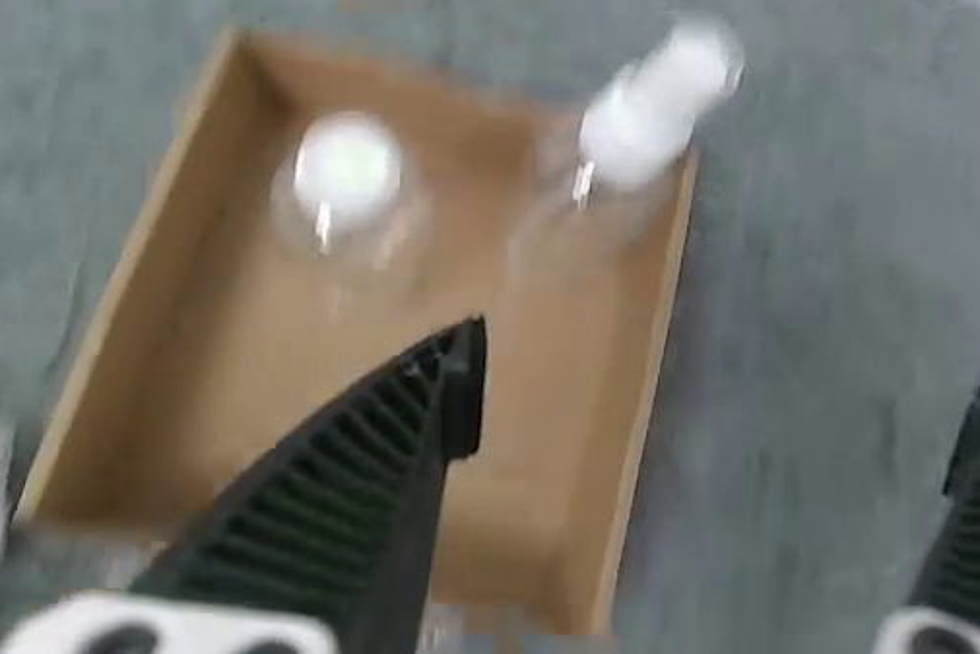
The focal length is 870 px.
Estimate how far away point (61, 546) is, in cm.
26.3
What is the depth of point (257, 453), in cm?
28.5
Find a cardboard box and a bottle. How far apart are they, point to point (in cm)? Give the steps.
Cardboard box: at (220, 336), depth ≈ 29.5 cm
Bottle: at (691, 72), depth ≈ 20.4 cm
Difference across the image ≈ 16.5 cm
Depth difference = 29.5 - 20.4 = 9.1 cm
Total distance = √(difference across the image² + depth difference²) = √(16.5² + 9.1²) = 18.8 cm
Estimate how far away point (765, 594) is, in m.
0.304
